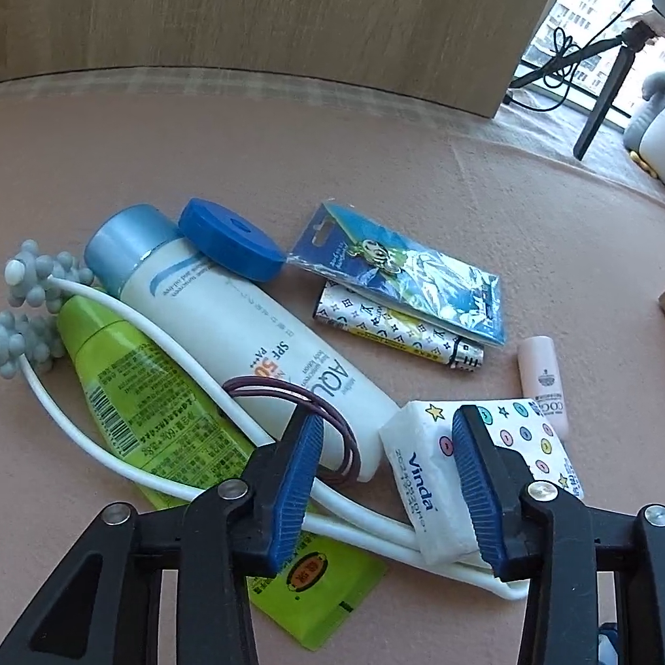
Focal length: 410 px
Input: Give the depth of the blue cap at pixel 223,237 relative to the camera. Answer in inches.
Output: 5.4 in
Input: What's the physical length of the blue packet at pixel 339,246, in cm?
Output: 10.5 cm
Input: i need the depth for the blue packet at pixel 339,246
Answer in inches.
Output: 7.2 in
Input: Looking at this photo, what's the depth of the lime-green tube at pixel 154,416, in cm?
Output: 11.5 cm
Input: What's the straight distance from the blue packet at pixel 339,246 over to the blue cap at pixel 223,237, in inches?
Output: 2.4 in
